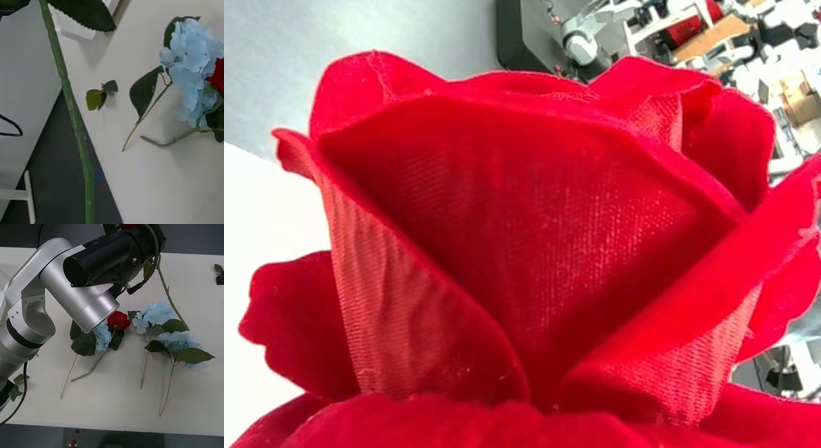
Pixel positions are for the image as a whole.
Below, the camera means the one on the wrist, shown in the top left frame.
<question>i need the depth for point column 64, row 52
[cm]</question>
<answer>108.5 centimetres</answer>
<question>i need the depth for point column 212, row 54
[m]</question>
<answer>0.450 metres</answer>
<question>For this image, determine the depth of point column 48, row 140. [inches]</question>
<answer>126.7 inches</answer>
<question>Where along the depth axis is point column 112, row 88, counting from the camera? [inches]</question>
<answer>29.5 inches</answer>
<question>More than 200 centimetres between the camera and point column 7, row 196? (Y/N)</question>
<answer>Y</answer>
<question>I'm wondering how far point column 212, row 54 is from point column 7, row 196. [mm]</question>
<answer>3181 millimetres</answer>
